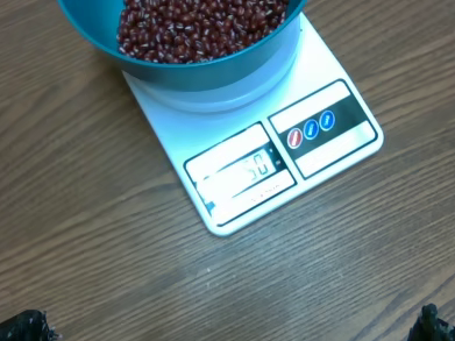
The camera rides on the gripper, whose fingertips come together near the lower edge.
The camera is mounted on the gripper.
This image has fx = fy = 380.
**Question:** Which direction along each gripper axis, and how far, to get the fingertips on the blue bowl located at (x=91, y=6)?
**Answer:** left by 3.8 inches, then up by 3.1 inches, then forward by 8.6 inches

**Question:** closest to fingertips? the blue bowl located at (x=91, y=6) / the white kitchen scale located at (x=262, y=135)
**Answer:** the white kitchen scale

